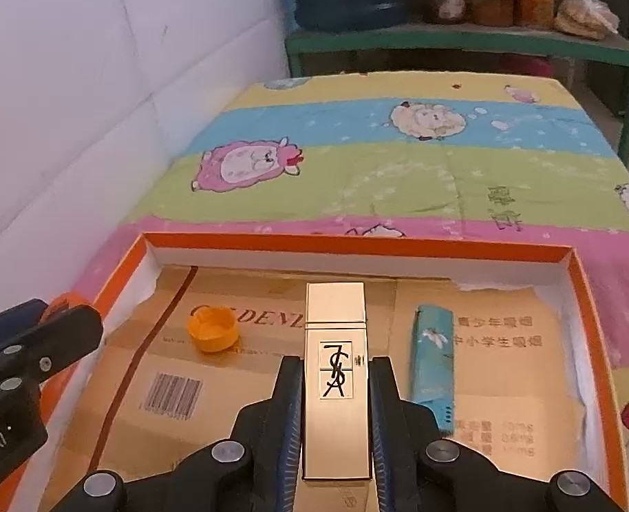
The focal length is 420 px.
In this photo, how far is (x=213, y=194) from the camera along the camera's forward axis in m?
0.395

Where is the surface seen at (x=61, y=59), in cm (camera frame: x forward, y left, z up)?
(29.9, 22.6, 17.3)

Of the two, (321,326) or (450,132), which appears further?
(450,132)

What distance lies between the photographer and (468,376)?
0.209 meters

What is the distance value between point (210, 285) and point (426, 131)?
0.918 feet

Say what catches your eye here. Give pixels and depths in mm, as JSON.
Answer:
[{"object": "teal tube", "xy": [431, 356], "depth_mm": 208}, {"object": "orange-rimmed tray", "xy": [361, 244], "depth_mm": 264}, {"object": "cartoon-print striped cloth", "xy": [416, 173], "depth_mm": 369}, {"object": "gold rectangular case", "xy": [337, 380], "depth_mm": 113}, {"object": "small orange cap", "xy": [211, 329], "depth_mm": 248}]

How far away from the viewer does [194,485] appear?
69 millimetres

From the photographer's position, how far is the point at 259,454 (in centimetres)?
8.1

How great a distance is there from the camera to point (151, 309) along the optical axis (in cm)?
28.4

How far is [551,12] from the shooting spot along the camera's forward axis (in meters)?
0.720

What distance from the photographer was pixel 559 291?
232 millimetres

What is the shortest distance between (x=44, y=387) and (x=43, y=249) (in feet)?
0.480

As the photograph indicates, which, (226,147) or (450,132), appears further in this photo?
(226,147)

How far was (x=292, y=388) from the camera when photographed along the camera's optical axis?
0.105 m

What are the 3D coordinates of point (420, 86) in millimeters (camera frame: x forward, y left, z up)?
(538, -144, 233)

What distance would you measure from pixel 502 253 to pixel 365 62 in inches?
37.61

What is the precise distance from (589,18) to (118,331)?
0.989 meters

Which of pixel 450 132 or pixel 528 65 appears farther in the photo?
pixel 528 65
